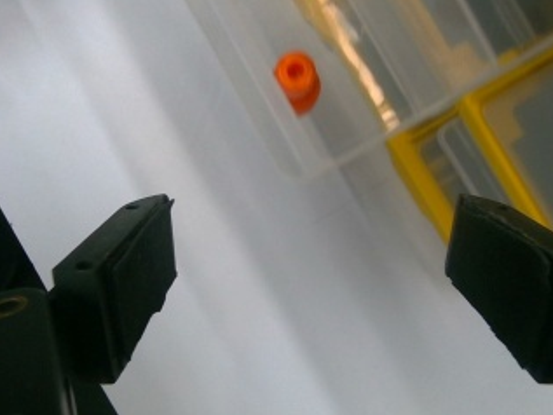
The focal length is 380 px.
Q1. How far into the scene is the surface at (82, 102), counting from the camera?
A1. 31.4 cm.

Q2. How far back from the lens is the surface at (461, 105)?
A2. 20.4 cm.

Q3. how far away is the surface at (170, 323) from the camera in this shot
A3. 30.7 cm.

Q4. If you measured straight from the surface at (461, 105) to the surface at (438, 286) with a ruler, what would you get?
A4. 16.6 cm.

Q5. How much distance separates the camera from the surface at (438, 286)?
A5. 31.2 cm.

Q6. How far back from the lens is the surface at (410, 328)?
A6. 31.0 cm.

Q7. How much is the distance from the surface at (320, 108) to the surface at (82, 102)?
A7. 19.7 cm.

